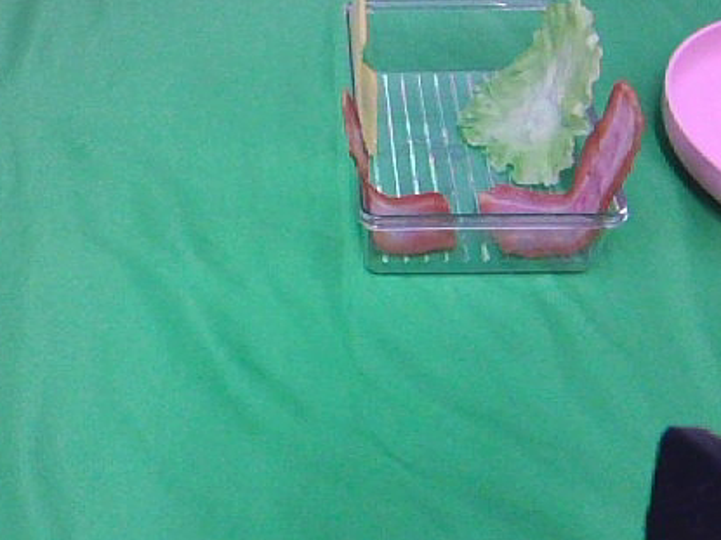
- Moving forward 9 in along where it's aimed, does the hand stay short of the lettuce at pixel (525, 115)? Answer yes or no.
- yes
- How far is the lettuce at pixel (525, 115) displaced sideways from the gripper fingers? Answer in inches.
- 5.6 in to the right
